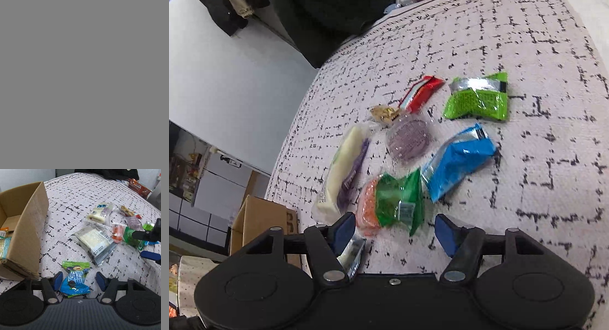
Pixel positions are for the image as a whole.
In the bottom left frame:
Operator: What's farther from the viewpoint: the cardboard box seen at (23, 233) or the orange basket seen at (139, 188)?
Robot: the orange basket
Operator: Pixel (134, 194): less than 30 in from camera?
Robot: yes
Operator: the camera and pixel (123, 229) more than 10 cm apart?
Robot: yes
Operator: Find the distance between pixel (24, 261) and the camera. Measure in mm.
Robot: 94 mm
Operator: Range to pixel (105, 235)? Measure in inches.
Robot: 7.0 in
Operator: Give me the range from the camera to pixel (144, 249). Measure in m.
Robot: 0.196 m
